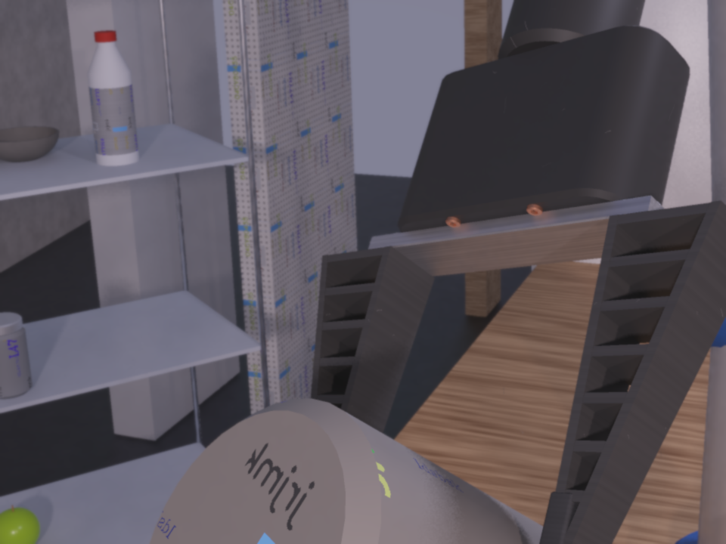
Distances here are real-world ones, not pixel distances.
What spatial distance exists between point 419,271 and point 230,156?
1283 millimetres

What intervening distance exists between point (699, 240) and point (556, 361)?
66.8 cm

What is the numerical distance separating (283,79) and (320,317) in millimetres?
1802

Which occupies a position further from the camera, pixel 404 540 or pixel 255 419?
pixel 255 419

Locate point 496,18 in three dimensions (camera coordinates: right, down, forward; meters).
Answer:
(0.378, -0.719, 3.287)

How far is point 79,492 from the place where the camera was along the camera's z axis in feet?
6.370

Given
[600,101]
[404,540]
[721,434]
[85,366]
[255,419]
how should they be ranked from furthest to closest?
[85,366]
[721,434]
[600,101]
[255,419]
[404,540]

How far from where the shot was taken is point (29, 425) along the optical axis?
9.440ft

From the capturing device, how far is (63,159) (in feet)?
5.534

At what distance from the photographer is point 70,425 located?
287.0 centimetres

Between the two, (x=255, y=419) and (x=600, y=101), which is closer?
(x=255, y=419)

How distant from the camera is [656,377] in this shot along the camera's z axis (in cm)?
31.2

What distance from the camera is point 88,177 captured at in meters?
1.575

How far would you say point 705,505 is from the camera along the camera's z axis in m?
0.610

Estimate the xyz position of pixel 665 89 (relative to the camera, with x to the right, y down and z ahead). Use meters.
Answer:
(0.095, -0.058, 0.366)

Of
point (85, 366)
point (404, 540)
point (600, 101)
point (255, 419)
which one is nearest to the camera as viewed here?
point (404, 540)

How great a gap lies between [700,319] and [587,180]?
0.056 meters

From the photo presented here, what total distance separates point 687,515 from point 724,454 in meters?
0.159

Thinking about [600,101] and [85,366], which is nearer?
[600,101]

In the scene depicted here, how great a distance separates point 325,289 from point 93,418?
2.596 m

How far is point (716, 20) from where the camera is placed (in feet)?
1.640

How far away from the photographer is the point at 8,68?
403.5 centimetres

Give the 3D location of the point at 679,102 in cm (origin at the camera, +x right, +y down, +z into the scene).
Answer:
(10.2, -5.5, 37.2)
